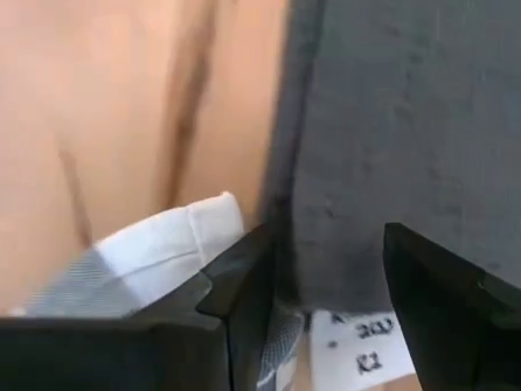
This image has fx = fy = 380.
1. What lateral offset do the fingertips have to make up to be aligned with the white label located at (356,326), in inches? Use a full sentence.
The off-center distance of the white label located at (356,326) from the gripper centerline is 0.4 inches to the right.
